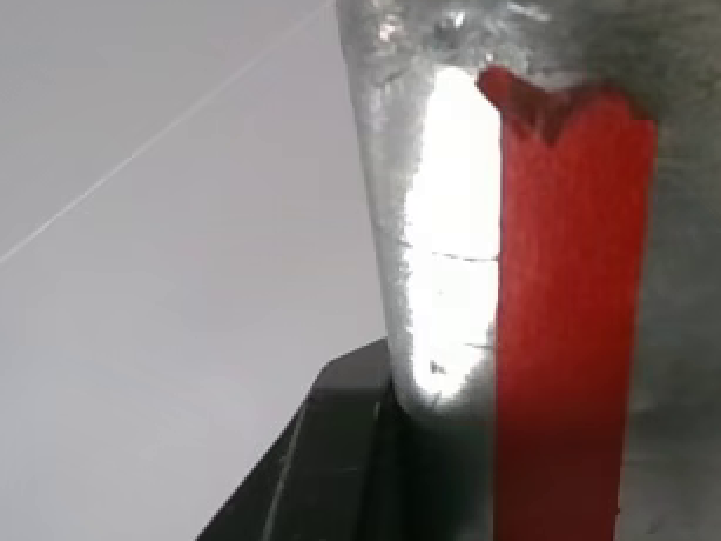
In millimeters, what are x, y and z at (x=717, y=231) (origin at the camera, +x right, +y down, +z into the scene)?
(23, -3, 59)

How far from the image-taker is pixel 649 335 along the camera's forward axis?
61 millimetres

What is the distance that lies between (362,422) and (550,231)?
1.05 inches

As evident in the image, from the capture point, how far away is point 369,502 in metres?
0.071

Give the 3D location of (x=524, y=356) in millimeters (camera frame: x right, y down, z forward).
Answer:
(12, 6, 65)

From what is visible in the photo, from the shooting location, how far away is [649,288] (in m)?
0.060

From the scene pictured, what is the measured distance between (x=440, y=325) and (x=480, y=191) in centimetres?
1.2

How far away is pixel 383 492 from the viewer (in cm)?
7.5

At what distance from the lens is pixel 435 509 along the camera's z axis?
7.8 cm

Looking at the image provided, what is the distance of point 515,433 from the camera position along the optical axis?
0.068 m

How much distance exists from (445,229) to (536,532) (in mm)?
26

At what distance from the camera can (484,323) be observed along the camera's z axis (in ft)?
0.214

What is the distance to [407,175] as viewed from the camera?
66mm

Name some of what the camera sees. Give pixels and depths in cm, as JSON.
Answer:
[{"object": "jar", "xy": [696, 215], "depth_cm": 5.8}]
